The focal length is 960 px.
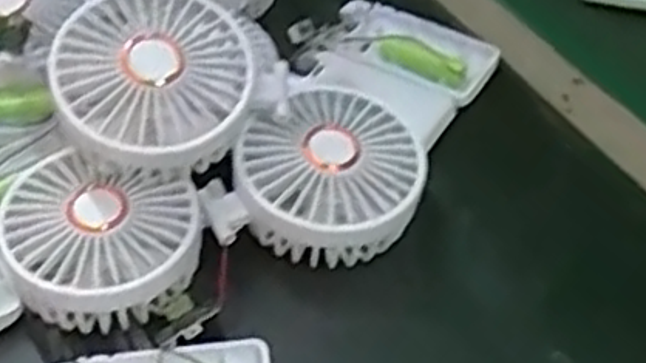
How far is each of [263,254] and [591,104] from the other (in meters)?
0.20

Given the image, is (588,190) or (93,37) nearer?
(93,37)

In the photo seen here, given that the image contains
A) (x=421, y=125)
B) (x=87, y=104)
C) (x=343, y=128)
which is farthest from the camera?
(x=421, y=125)

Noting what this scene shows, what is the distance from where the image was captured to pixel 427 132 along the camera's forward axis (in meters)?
0.50

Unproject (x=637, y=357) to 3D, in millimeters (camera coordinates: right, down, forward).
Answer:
(137, 77, 421)

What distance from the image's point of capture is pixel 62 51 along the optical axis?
1.368ft

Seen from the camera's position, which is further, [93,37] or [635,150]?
[635,150]

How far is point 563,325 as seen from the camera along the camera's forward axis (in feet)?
1.43

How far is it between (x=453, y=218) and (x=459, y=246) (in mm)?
16

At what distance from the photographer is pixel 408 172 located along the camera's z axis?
0.45 metres

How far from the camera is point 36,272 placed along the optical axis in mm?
408

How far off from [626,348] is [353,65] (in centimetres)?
20.5

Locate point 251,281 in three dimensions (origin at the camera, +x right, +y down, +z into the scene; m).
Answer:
(-0.033, 0.046, 0.440)

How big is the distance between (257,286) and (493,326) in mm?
109

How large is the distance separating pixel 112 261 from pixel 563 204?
221 millimetres

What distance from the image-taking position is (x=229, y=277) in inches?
17.24

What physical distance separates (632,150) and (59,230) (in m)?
0.29

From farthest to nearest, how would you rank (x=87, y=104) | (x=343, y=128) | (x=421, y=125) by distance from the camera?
(x=421, y=125)
(x=343, y=128)
(x=87, y=104)

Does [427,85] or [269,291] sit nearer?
[269,291]

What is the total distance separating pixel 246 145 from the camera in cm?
44.2

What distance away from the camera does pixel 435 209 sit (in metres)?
0.47

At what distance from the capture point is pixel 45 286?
15.96 inches

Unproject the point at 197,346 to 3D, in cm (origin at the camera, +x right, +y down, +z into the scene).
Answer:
(-5.4, 7.1, 41.3)
